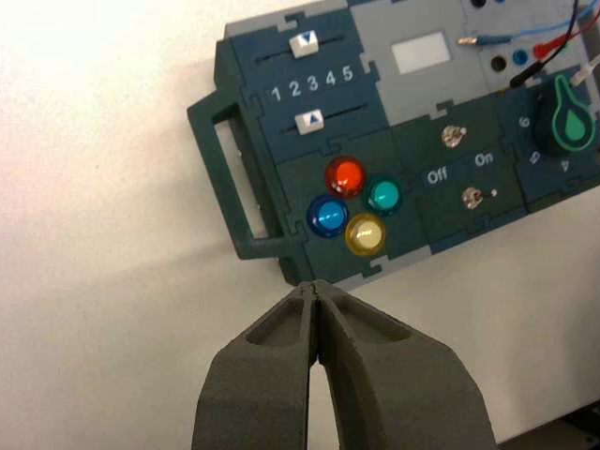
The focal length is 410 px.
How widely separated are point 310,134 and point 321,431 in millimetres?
290

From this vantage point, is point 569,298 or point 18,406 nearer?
point 18,406

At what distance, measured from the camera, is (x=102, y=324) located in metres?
0.356

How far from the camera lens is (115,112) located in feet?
1.184

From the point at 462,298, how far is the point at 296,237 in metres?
0.232

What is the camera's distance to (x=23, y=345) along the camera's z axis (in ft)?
1.117

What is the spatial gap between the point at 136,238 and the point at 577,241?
48.4cm

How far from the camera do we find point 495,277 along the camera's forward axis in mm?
450

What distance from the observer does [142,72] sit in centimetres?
36.7

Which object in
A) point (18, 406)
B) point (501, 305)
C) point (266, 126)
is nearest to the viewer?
point (266, 126)

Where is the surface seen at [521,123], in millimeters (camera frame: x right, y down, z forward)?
(194, -89, 359)

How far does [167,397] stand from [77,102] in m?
0.280

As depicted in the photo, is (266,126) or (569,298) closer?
(266,126)

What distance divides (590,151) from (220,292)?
1.191 feet

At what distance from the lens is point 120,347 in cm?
35.9

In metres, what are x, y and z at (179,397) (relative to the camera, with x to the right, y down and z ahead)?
(-0.112, 0.160, 0.371)

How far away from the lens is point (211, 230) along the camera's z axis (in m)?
0.379

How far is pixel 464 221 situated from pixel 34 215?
0.369 m

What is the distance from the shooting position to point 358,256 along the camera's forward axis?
1.052ft

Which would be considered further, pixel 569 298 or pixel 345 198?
pixel 569 298

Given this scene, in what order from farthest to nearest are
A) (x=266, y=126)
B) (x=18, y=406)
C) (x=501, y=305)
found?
(x=501, y=305), (x=18, y=406), (x=266, y=126)

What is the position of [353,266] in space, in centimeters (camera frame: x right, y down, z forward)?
(4.2, 3.3, 32.0)

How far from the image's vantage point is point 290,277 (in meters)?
0.359
